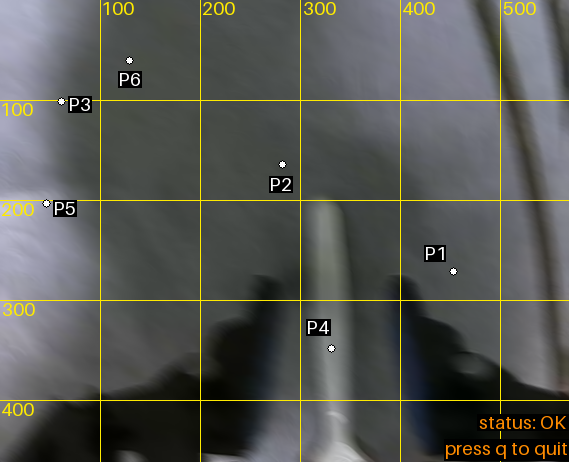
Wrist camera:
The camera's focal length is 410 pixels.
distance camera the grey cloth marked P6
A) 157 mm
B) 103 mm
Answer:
B
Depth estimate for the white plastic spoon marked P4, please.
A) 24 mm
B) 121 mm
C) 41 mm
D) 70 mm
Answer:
B
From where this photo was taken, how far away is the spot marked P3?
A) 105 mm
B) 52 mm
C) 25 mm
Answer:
A
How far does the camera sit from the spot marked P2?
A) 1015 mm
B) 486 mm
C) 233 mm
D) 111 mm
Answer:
D
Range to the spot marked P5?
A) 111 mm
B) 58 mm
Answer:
A
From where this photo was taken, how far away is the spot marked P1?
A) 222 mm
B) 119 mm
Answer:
B
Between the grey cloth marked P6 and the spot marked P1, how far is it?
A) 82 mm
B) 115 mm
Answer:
B
